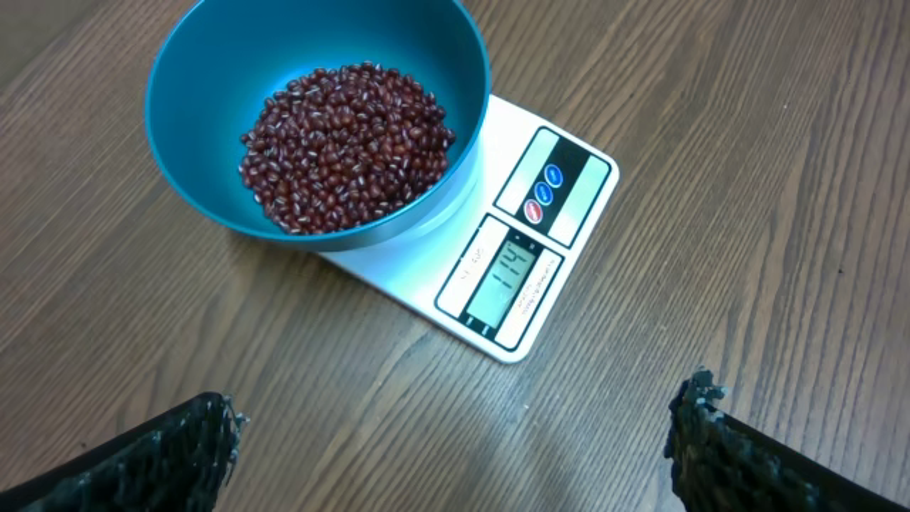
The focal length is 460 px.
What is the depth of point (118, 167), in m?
0.327
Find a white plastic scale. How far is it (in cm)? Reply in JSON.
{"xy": [475, 268], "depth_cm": 27.7}
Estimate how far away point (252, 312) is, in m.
0.292
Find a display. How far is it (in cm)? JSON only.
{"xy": [514, 262], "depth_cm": 28.0}
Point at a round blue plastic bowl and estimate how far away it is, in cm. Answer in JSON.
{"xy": [245, 44], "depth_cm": 26.5}
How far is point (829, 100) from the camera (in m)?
0.333
